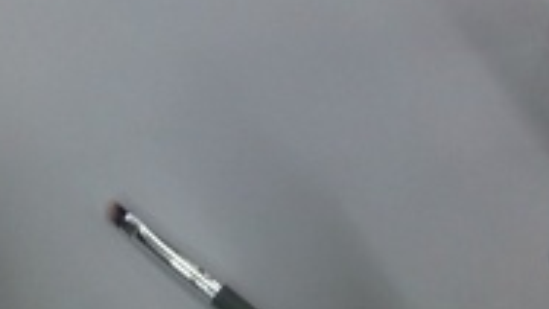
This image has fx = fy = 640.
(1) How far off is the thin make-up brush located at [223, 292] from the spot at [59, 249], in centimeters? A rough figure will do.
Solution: 4
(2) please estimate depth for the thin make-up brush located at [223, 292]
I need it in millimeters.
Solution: 156
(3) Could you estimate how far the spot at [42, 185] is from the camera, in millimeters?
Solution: 164
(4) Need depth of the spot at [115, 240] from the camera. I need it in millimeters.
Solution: 160
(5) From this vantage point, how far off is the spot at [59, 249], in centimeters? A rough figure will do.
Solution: 16
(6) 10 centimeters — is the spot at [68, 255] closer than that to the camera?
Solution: No
